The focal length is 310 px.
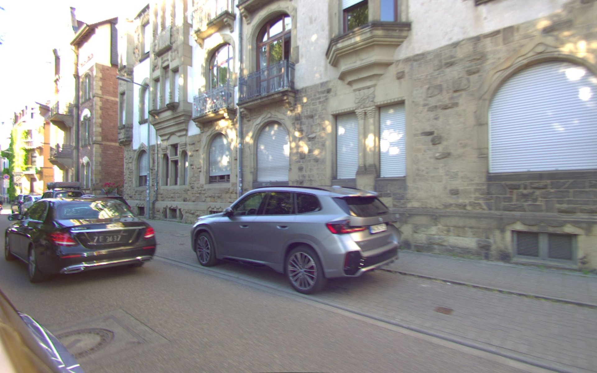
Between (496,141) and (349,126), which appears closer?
(496,141)

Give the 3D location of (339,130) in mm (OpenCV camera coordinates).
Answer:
(1352, -1591, 9209)

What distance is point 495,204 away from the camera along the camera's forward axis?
6.37 m

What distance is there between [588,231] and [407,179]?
131 inches

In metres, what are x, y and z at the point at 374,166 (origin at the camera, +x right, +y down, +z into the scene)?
(2.15, -0.49, 8.22)

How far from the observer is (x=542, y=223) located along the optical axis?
578 cm

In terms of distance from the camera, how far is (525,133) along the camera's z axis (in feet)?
20.3

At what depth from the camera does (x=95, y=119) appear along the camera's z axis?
23721 millimetres

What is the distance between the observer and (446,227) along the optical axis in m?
6.85

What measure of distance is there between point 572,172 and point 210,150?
1181 cm

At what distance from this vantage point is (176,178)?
1606cm

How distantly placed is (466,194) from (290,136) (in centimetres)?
550

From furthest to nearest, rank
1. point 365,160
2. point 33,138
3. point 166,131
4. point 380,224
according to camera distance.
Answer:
1. point 33,138
2. point 166,131
3. point 365,160
4. point 380,224

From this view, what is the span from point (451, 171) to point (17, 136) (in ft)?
199

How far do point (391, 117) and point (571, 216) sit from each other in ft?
13.8

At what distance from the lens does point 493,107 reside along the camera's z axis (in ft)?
21.6

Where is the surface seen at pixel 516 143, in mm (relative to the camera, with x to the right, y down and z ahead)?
(4539, -835, 6315)

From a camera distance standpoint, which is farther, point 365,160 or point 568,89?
point 365,160

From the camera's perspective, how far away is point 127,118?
18.9 m

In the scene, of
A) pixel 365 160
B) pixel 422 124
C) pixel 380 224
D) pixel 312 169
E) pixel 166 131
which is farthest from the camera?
pixel 166 131

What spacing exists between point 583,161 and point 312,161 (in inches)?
241

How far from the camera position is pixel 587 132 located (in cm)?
561

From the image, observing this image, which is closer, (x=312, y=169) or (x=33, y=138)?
(x=312, y=169)
